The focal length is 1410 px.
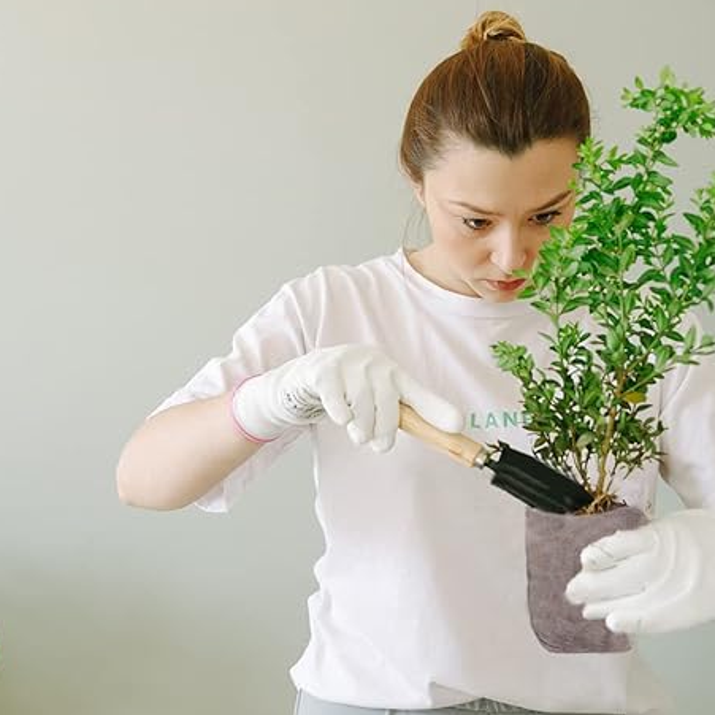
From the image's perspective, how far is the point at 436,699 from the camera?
4.19ft

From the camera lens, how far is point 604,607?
1046 millimetres

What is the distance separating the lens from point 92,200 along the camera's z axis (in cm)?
239

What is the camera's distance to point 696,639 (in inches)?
96.5

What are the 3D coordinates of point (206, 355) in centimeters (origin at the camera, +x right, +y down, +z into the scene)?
(-26, 0, 241)

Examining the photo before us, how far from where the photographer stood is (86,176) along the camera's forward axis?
2.39 meters

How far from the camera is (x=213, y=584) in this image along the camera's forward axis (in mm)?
2439

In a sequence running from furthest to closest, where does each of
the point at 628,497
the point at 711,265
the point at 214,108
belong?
the point at 214,108, the point at 628,497, the point at 711,265

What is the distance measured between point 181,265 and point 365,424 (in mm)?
1286

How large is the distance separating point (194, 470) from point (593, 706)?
1.40 feet

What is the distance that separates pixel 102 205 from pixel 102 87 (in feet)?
0.64

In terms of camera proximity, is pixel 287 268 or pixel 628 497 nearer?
pixel 628 497

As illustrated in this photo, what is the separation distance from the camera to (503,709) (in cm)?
129

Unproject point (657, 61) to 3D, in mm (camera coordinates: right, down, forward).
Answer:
(496, -491, 2384)

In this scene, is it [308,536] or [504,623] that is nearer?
[504,623]

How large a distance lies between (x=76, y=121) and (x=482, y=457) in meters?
1.52

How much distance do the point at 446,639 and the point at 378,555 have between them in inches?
4.2

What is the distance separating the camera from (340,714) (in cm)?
133

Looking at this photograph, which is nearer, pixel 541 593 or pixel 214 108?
pixel 541 593

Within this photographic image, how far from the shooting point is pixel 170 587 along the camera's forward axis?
8.00ft

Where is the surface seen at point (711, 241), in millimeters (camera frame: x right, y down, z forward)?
(250, -81, 1012)

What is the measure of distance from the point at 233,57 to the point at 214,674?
41.9 inches

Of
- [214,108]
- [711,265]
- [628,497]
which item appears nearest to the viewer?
[711,265]
